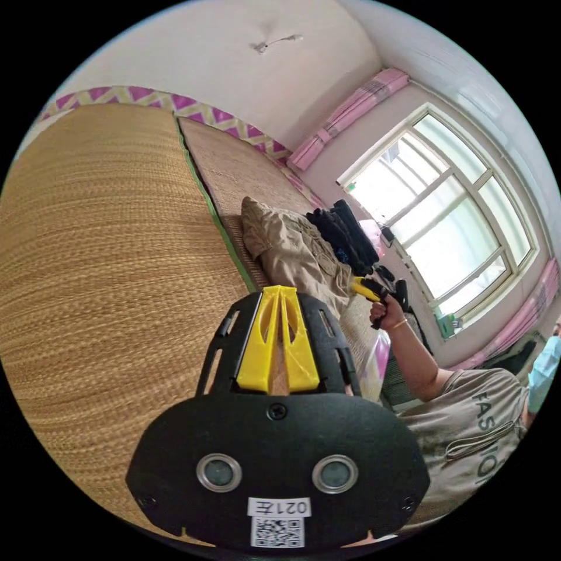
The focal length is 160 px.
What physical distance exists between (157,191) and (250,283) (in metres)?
0.417

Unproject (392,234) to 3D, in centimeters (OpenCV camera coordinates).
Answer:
(164.1, -77.2, 205.8)

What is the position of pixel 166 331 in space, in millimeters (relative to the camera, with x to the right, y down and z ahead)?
(-205, 81, 242)

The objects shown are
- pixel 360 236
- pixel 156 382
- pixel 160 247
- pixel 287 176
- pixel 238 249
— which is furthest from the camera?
pixel 287 176

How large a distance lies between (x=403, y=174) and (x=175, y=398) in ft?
11.233

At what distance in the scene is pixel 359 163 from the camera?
84.24 inches

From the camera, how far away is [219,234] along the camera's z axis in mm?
465

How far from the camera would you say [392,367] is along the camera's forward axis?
2038 mm

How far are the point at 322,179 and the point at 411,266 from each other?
6.695ft

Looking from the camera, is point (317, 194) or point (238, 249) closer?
point (238, 249)

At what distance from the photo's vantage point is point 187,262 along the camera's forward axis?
345 millimetres

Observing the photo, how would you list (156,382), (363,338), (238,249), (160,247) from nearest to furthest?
(156,382)
(160,247)
(238,249)
(363,338)

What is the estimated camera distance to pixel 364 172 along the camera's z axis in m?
2.237

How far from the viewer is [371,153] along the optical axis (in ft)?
6.513

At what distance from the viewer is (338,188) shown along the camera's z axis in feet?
7.771

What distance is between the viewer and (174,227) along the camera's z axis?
363 millimetres

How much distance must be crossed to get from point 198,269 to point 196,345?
0.178m

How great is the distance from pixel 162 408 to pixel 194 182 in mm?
717

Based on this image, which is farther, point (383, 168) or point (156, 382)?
point (383, 168)

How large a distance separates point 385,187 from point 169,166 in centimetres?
295.8

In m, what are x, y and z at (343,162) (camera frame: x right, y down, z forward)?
(1.014, -2.061, 2.194)

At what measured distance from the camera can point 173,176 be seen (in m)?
0.451

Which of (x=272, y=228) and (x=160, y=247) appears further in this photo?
(x=272, y=228)
